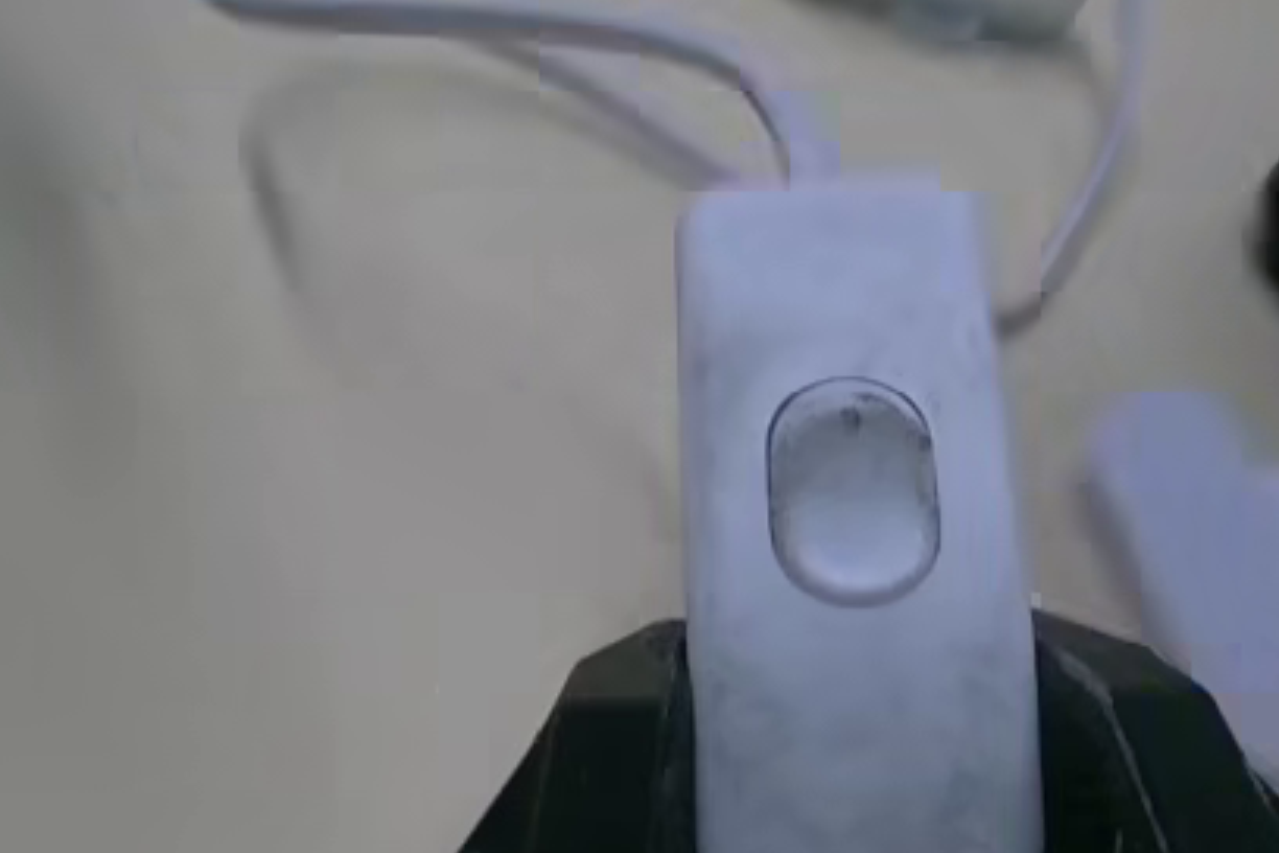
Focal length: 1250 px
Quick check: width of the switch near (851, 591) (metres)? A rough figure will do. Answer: 0.01m.
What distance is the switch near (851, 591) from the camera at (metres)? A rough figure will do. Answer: 0.08m.
